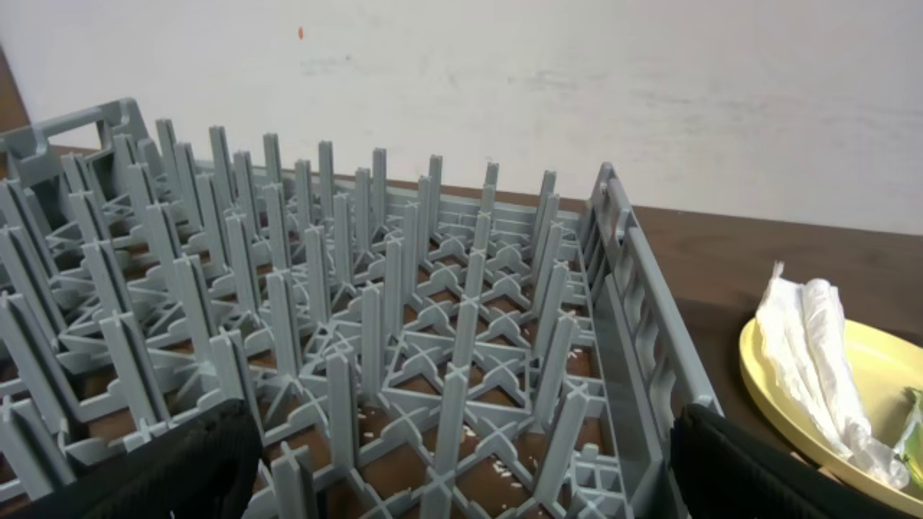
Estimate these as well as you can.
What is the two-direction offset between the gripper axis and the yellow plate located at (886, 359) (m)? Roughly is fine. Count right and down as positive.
(0.34, 0.17)
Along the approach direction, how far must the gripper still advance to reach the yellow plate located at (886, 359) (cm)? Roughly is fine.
23
